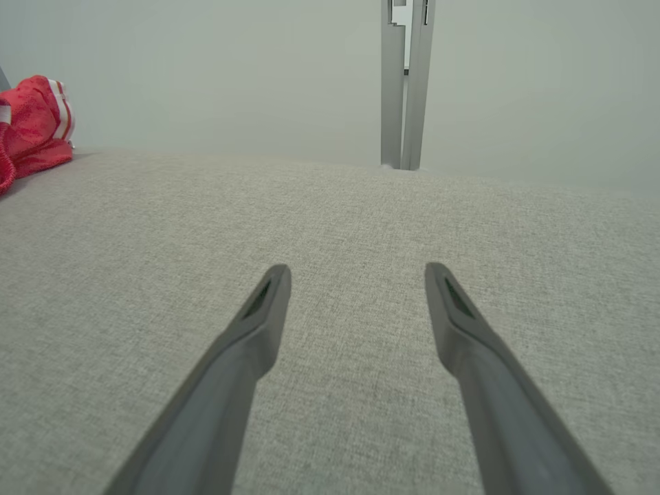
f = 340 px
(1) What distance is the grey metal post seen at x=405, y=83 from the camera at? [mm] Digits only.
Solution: 550
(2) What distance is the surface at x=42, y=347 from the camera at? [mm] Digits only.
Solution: 168
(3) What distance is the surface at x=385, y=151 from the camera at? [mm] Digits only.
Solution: 631
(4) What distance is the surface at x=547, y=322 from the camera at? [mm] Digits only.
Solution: 157
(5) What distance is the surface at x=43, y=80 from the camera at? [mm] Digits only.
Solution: 369
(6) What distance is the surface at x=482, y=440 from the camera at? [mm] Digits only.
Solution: 65
